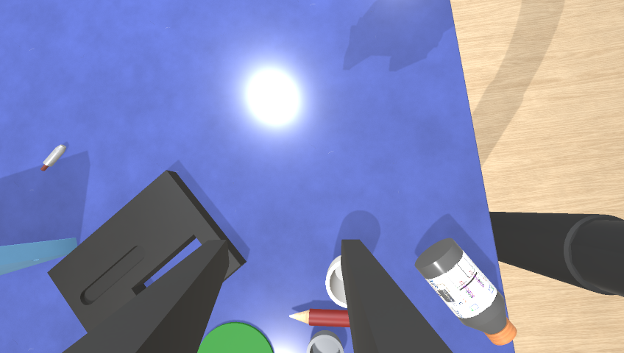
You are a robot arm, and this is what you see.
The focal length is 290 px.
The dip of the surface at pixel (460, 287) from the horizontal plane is 14°.
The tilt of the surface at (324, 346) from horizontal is 0°.
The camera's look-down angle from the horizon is 82°.
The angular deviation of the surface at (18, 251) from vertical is 0°.
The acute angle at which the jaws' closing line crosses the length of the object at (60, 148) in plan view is 50°.
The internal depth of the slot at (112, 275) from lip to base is 0.6 cm.
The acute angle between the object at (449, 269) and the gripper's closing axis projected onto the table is 51°.
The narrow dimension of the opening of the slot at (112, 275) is 2.0 cm.
